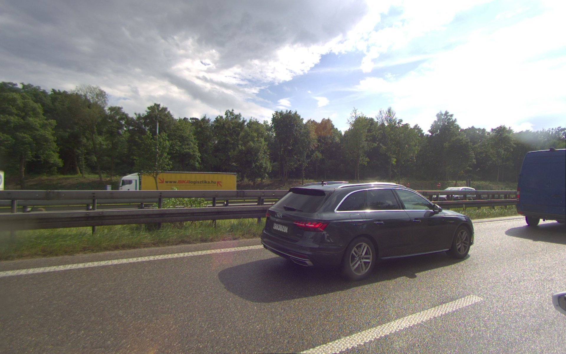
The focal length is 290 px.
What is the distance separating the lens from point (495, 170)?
3125 inches

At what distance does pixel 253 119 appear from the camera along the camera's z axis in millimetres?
64602

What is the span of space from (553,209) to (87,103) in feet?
246

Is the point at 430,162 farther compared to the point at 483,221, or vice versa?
the point at 430,162

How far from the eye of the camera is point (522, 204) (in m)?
10.1

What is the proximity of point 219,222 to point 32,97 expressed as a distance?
6468 centimetres

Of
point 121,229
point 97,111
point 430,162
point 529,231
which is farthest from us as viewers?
point 430,162

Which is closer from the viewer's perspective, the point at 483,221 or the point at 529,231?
the point at 529,231

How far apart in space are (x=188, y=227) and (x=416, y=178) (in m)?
72.9

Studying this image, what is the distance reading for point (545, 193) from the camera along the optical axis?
9.53m

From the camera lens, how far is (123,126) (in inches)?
2272

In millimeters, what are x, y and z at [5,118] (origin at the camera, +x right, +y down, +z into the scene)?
(-38783, -8078, 40260)

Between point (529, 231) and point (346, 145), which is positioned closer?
point (529, 231)

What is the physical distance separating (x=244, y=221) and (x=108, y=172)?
61078mm

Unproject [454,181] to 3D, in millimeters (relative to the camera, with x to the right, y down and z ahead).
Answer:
(41108, 488, 70347)

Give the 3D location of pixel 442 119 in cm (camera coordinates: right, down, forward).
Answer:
(4240, -1545, 7811)

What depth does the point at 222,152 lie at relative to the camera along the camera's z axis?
5892cm

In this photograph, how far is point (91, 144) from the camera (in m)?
52.3

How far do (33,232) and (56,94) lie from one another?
65.9 m

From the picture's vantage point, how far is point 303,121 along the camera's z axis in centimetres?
6761

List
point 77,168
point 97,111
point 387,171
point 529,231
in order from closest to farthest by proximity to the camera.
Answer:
point 529,231 < point 97,111 < point 77,168 < point 387,171

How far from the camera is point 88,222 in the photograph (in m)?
5.96

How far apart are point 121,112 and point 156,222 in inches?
2227
